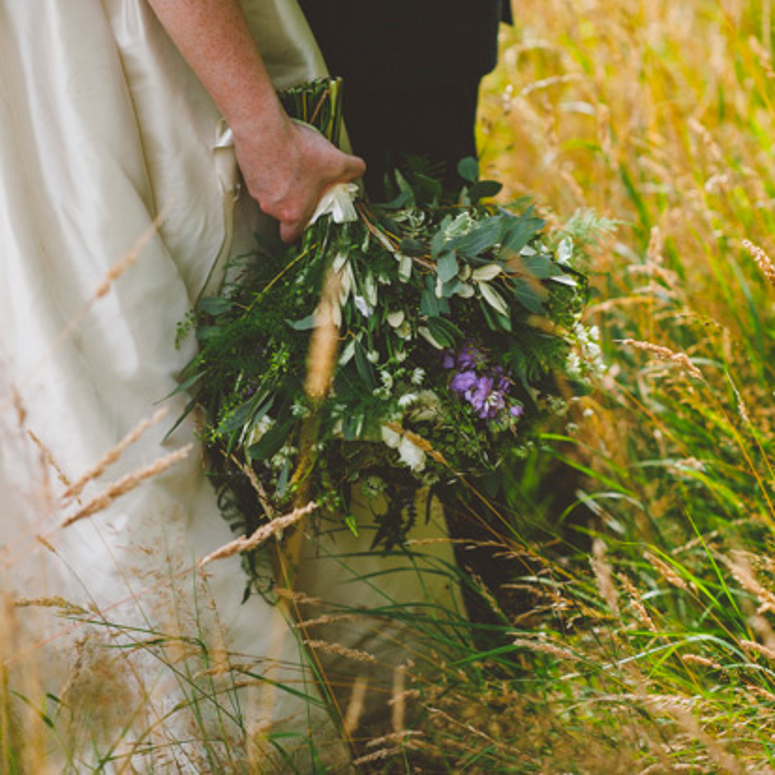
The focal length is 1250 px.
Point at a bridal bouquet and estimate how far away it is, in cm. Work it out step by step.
Position in the image: (393, 346)
Opposite edges: (209, 447), (580, 241)
Size in pixels = sqrt((580 - 209)**2 + (447 - 241)**2) = 424 px
True size ~ 29.0 cm
Depth = focal length * true size / size in pixels = 1250 * 29.0 / 424 = 85.5 cm
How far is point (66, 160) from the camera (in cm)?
87.2
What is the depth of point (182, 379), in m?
0.894
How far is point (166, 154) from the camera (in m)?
0.891
